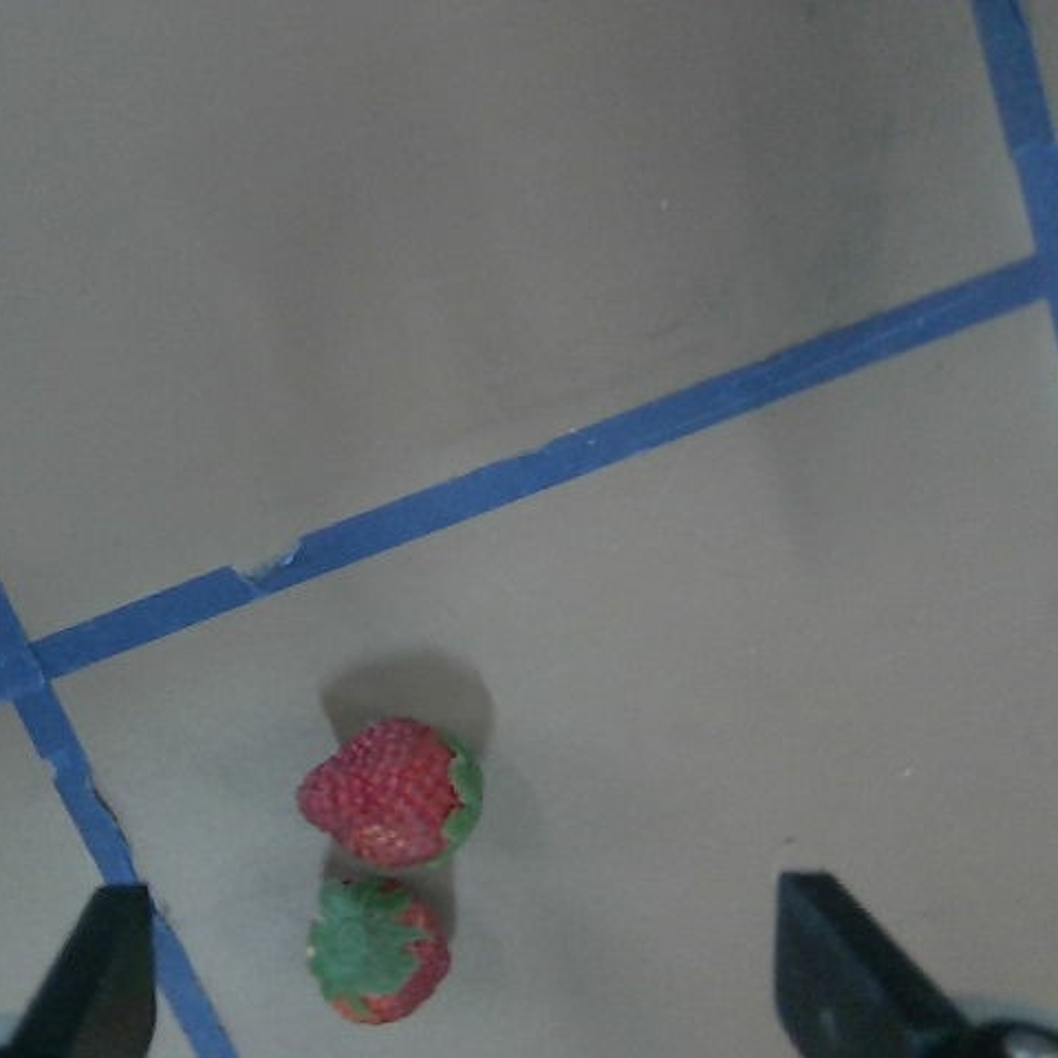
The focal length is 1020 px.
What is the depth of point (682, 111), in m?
0.21
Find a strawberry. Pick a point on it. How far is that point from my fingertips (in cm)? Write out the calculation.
Where the fingertips would meet: pixel (458, 901), depth ≈ 16.0 cm
Strawberry: pixel (400, 792), depth ≈ 20.9 cm
Forward = object depth - fingertip depth = 20.9 - 16.0 = 4.9 cm
Right of the fingertips ≈ -0.8 cm
Down from the fingertips ≈ -0.5 cm
Straight-line distance = √(forward² + right² + down²) = √(4.9² + (-0.8)² + (-0.5)²) = 5.0 cm
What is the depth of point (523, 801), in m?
0.24
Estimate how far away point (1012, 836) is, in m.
0.25
